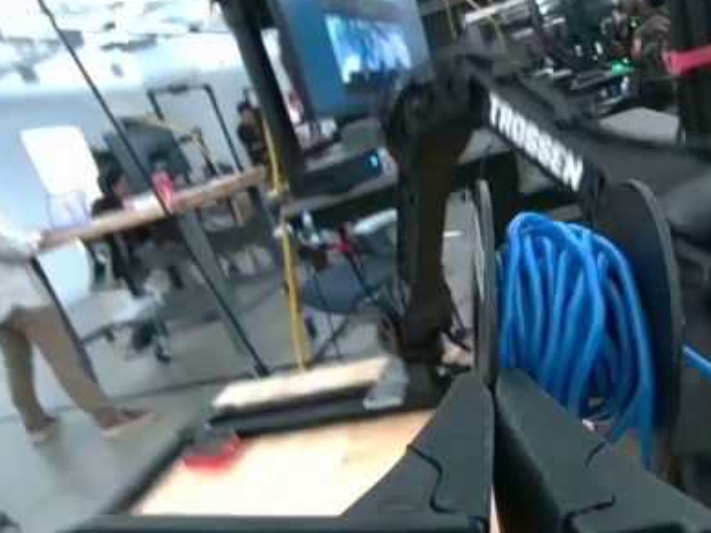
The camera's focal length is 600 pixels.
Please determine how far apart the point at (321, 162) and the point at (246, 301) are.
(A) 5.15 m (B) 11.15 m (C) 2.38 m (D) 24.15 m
(C) 2.38 m
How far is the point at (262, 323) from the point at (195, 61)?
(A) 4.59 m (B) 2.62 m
(B) 2.62 m
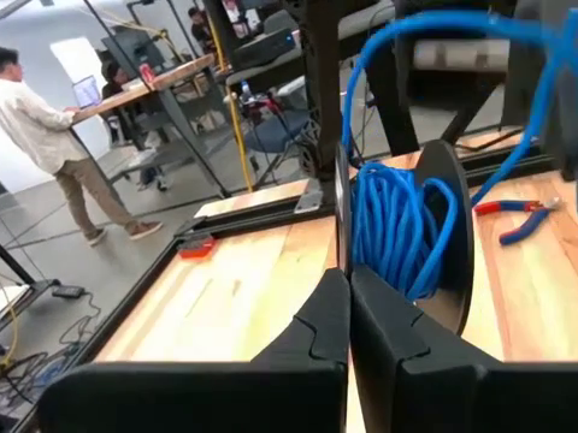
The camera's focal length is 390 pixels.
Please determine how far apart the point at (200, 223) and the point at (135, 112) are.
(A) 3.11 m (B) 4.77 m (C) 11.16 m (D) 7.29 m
(A) 3.11 m
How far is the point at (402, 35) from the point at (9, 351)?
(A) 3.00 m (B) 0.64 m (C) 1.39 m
(A) 3.00 m
